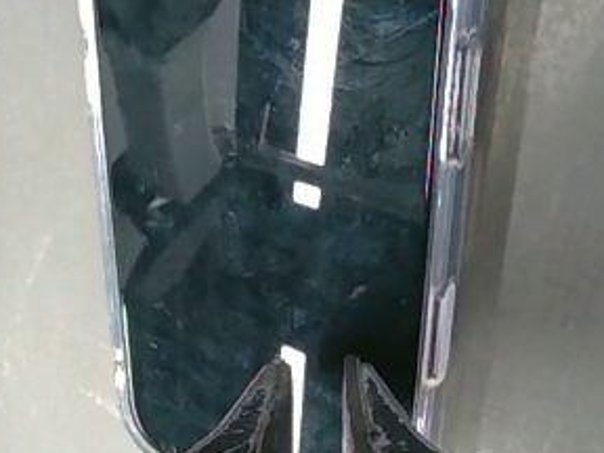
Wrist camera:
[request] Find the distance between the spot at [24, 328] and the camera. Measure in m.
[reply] About 0.215 m from the camera.
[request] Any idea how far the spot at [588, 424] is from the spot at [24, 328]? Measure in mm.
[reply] They're about 144 mm apart.
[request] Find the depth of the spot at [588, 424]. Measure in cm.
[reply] Close to 13.9 cm.
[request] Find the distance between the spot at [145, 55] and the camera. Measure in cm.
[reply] Around 15.1 cm.
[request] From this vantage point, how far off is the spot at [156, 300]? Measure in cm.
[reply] About 17.1 cm.
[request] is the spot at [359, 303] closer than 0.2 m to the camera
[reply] Yes.
